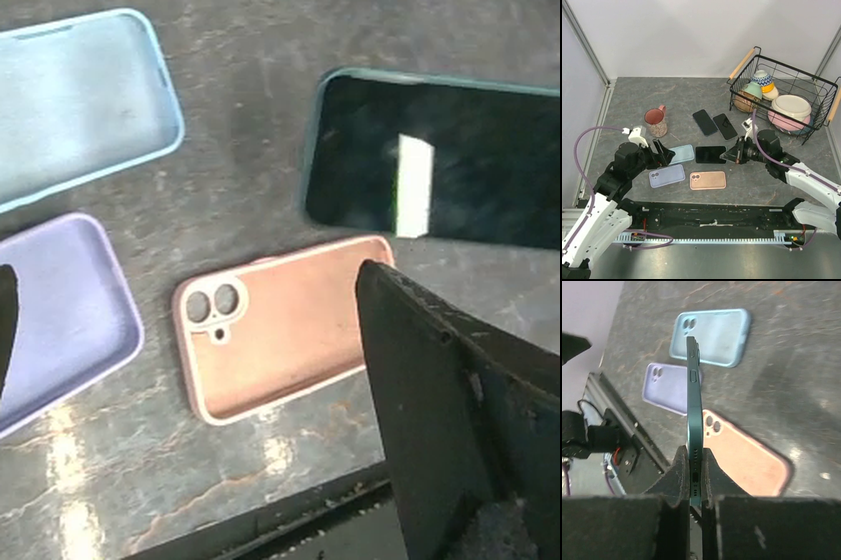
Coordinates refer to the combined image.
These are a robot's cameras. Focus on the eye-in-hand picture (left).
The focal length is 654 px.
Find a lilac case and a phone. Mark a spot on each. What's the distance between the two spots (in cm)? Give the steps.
Lilac case: at (65, 311), depth: about 30.0 cm
Phone: at (476, 159), depth: about 26.8 cm
Offset in the image plane: about 18.8 cm
Depth offset = 30.0 - 26.8 = 3.2 cm
Straight-line distance = sqrt(offset in the image plane^2 + depth offset^2) = sqrt(18.8^2 + 3.2^2) = 19.1 cm
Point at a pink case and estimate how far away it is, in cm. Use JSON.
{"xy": [293, 323], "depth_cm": 36.6}
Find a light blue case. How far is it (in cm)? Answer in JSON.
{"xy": [10, 120], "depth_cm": 29.9}
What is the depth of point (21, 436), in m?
0.288
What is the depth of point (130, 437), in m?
0.314
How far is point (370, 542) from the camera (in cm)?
38.0
